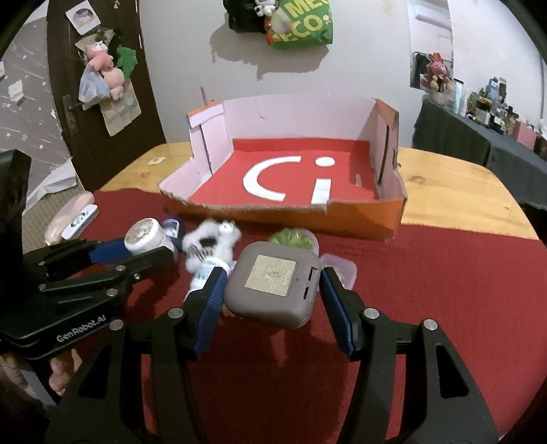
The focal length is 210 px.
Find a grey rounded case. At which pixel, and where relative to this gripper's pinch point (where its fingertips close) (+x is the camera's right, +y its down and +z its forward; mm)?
[274, 285], offset (0, -2, -26)

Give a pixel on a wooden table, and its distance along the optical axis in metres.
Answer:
(444, 184), 0.267 metres

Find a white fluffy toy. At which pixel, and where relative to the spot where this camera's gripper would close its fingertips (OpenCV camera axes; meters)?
[212, 241], offset (-0.061, -0.013, 0.074)

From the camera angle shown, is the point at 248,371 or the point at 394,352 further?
the point at 248,371

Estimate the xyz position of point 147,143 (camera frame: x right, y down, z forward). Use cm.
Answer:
(-94.8, -56.5, 133.4)

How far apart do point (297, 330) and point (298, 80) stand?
4.021 ft

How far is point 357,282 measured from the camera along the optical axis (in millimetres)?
164

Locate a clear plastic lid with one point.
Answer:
[338, 268]

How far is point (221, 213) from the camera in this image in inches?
8.23

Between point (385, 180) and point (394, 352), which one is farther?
point (385, 180)

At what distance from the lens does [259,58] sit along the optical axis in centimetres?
96.1

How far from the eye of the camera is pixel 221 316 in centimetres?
15.5

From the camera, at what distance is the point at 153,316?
6.13 inches

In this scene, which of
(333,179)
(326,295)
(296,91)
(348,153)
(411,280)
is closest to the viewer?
(326,295)

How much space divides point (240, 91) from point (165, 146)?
2.688ft

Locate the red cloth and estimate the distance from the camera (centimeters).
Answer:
(427, 290), 14.2 centimeters

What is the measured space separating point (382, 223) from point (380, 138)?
16.6cm

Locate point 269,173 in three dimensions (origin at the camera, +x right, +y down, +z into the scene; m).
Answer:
(-0.004, -0.069, 0.322)

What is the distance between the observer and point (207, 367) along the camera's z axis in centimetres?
12.2

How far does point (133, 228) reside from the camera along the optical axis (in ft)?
0.478

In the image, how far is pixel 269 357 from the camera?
0.415 ft

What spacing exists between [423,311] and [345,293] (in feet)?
0.358
